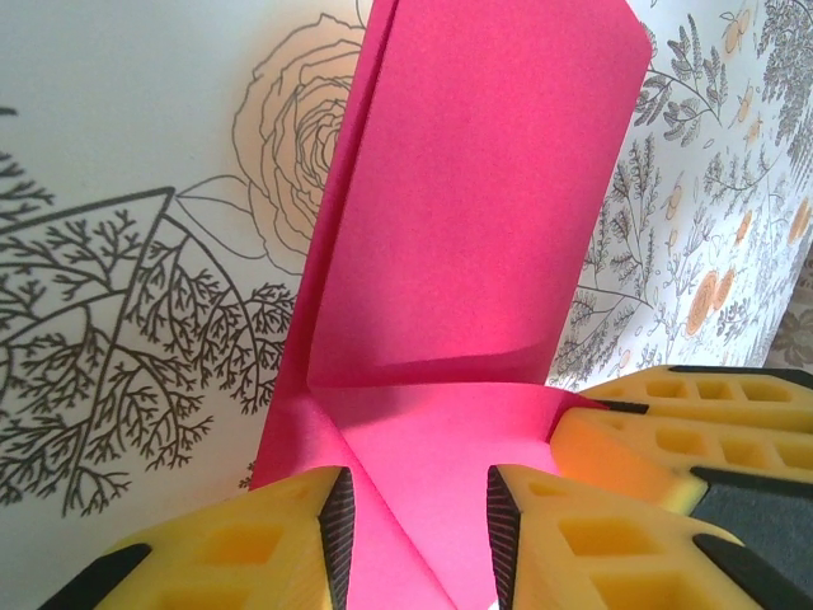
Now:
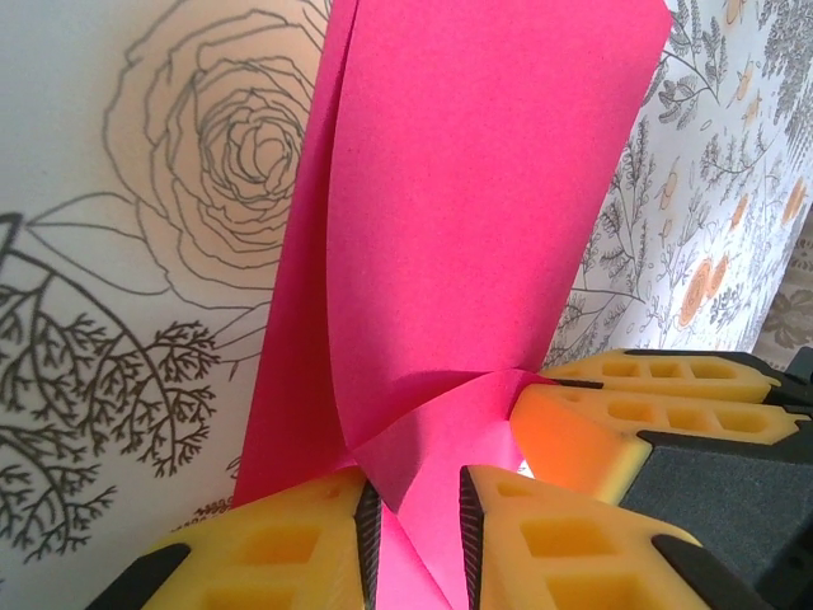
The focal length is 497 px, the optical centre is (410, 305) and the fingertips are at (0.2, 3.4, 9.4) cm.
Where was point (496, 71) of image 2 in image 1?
[509, 82]
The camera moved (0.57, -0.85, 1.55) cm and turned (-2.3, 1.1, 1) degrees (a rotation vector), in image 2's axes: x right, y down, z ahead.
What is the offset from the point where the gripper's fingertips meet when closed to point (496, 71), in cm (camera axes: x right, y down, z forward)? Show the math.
Match in image 1: (509, 82)
Lens distortion: too large to triangulate
Estimated depth: about 9.2 cm
Right of the camera = (x - centre x) * depth / focal length = (496 - 410) * 9.2 / 497 = 1.6 cm
Down from the camera = (y - centre y) * depth / focal length = (71 - 305) * 9.2 / 497 = -4.3 cm
Offset = (right, down, depth) - fingertips = (1.6, -4.3, 9.2) - (0.2, 3.4, 9.4) = (1.4, -7.7, -0.2) cm
Would closing now pinch that exact spot? no
